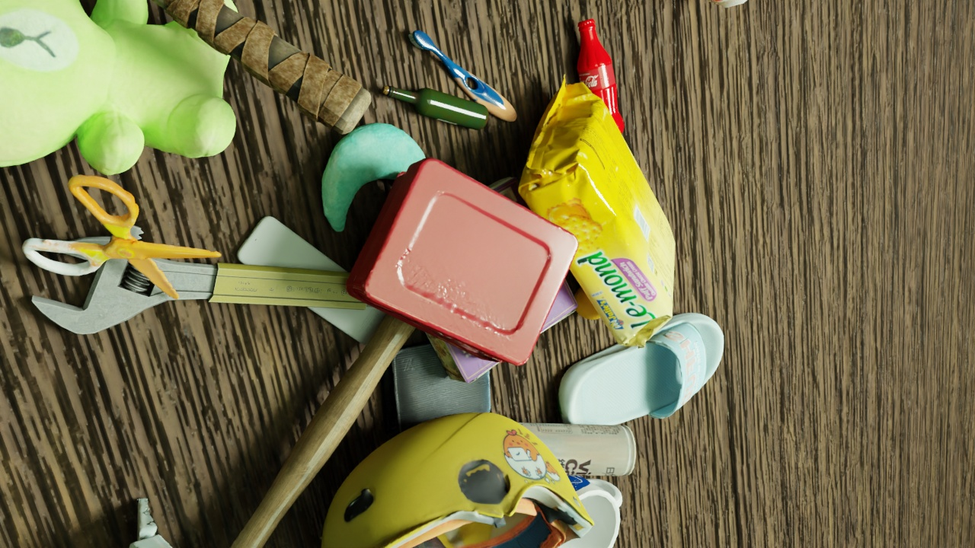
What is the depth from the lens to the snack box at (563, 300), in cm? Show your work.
Edge pixels: (490, 185), (558, 323)
Actual size across the view ≈ 14.6 cm
Apparent size = √((558 - 490)² + (323 - 185)²) = 154 px
Focal length ≈ 700 px
Distance from the camera = focal length · actual size / apparent size = 700 · 14.6 / 154 = 66.4 cm
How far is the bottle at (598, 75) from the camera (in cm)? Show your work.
Edge pixels: (592, 18), (620, 131)
Actual size across the view ≈ 12.0 cm
Apparent size = √((620 - 592)² + (131 - 18)²) = 116 px
Distance from the camera = focal length · actual size / apparent size = 700 · 12.0 / 116 = 72.4 cm
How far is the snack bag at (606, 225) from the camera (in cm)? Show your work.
Edge pixels: (547, 107), (664, 324)
Actual size across the view ≈ 24.4 cm
Apparent size = √((664 - 547)² + (324 - 107)²) = 247 px
Distance from the camera = focal length · actual size / apparent size = 700 · 24.4 / 247 = 69.1 cm
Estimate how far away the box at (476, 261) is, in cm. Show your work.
Edge pixels: (374, 222), (551, 306)
Actual size across the view ≈ 16.4 cm
Apparent size = √((551 - 374)² + (306 - 222)²) = 196 px
Distance from the camera = focal length · actual size / apparent size = 700 · 16.4 / 196 = 58.6 cm
